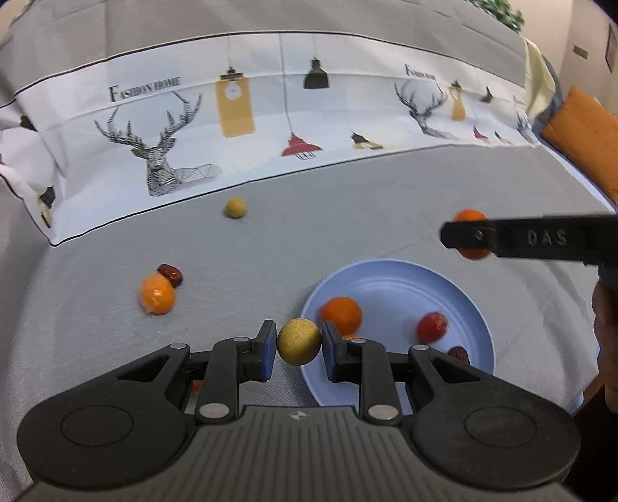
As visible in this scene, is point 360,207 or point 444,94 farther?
point 444,94

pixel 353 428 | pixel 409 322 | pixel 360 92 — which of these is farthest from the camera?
pixel 360 92

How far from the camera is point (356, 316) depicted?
253 millimetres

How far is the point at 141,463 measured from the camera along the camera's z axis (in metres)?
0.038

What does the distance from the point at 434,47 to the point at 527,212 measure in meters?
0.463

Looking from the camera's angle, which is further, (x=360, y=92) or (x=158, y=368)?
(x=360, y=92)

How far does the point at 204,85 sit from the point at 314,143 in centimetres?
23.3

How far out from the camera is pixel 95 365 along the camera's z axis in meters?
0.214

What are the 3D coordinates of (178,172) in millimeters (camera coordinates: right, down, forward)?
(-202, -140, 428)

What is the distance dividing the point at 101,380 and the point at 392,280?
28.8 cm

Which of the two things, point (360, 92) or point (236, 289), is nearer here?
point (236, 289)

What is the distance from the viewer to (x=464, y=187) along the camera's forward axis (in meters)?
0.468

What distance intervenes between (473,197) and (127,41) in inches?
26.33

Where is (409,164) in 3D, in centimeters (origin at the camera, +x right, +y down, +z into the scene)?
(20.6, -17.8, 50.2)

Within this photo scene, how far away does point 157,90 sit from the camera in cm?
38.1

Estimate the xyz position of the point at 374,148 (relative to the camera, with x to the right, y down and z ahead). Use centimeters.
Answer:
(14.6, -21.6, 52.9)

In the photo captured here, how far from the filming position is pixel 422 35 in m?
0.496

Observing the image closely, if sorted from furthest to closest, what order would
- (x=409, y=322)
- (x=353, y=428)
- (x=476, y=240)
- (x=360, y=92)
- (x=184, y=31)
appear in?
(x=360, y=92)
(x=184, y=31)
(x=409, y=322)
(x=476, y=240)
(x=353, y=428)

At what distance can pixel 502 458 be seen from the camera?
0.036 meters

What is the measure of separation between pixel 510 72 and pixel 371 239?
973 millimetres

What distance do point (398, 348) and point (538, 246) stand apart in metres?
0.186

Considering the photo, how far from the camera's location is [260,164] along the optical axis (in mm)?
463

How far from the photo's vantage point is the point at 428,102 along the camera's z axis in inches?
23.81
